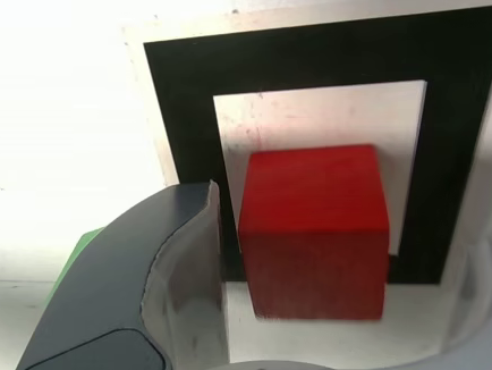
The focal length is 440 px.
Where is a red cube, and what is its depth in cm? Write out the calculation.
Pixel: (313, 218)
Edges: (238, 232), (388, 232)
Apparent size = 388 − 238 = 150 px
Real size ≈ 3.9 cm
Depth = focal length × real size ÷ apparent size = 440 × 3.9 ÷ 150 = 11.4 cm
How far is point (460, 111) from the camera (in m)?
0.128
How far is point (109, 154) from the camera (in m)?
0.160
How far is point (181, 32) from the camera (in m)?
0.126
